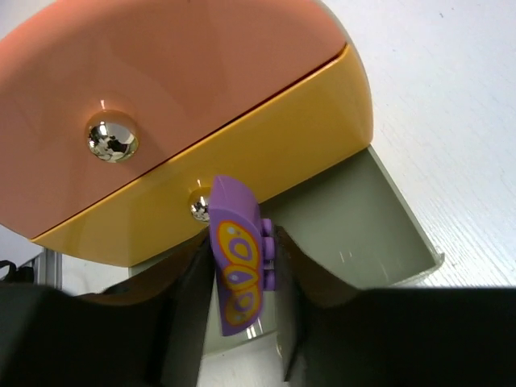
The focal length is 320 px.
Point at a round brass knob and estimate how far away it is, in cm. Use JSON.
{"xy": [111, 131], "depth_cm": 13.4}
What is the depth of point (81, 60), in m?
0.117
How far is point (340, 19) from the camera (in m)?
0.386
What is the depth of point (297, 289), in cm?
8.2
